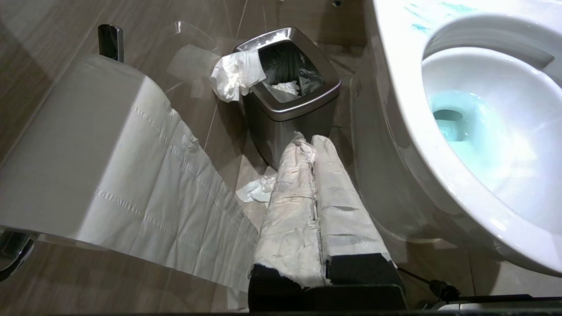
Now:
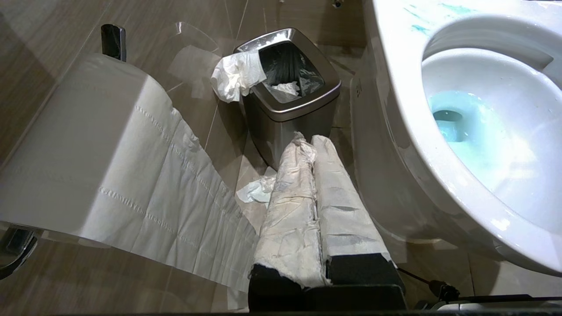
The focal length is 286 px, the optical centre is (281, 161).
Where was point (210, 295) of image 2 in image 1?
[210, 295]
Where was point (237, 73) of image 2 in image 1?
[236, 72]
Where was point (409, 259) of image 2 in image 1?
[409, 259]
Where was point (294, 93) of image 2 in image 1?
[294, 92]
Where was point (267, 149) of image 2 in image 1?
[267, 149]
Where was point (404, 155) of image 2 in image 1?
[404, 154]
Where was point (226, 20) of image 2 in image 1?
[225, 20]
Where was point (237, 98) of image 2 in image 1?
[236, 98]
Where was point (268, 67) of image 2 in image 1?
[267, 66]
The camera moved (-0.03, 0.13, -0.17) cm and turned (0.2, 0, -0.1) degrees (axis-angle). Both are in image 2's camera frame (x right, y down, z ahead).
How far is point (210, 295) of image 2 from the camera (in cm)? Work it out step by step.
In image 1: (210, 295)
Lens distortion: small
Corrected for the turn = (210, 295) rotated by (-0.2, 0, 0.1) degrees = (210, 296)
Parallax in y = 296 − 295 = 1 px, too small to triangulate
Depth ≈ 60.4 cm
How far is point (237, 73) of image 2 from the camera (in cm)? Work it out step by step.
In image 1: (236, 72)
Lens distortion: small
Corrected for the turn = (236, 72) rotated by (-0.2, 0, 0.1) degrees = (236, 73)
Parallax in x = 236 − 237 = -1 px, too small to triangulate
Depth ≈ 59.1 cm
